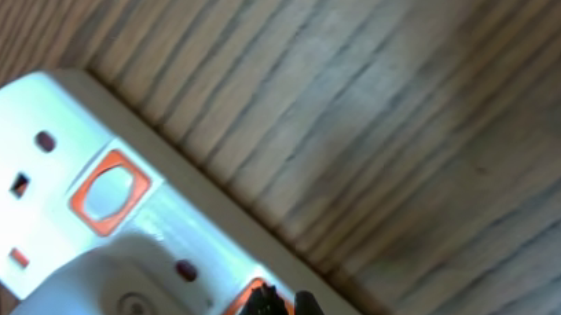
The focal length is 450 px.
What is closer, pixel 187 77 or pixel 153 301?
pixel 153 301

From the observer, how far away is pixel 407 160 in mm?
125

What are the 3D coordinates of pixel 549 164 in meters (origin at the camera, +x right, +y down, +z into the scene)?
(0.071, 0.002, 0.115)

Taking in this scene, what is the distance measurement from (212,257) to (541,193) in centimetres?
9.1

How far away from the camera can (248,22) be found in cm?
12.9

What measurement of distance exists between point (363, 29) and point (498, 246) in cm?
7.1

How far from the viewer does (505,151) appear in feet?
0.385

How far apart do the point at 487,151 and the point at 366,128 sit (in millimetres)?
33

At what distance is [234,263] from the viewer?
12.5cm

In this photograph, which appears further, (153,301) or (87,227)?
(87,227)

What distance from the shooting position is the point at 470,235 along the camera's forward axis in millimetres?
125

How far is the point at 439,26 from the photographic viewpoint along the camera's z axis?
11.5 centimetres

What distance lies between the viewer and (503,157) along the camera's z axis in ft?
0.386

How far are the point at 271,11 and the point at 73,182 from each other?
75mm

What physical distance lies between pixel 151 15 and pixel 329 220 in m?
0.083

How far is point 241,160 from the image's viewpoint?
0.140 metres

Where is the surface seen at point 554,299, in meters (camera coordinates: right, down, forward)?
(0.077, 0.040, 0.123)

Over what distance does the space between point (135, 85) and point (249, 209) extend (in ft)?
0.178

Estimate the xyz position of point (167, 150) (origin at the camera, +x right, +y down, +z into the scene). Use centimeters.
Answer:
(-3.5, -0.2, 14.1)

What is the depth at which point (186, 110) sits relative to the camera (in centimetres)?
14.1
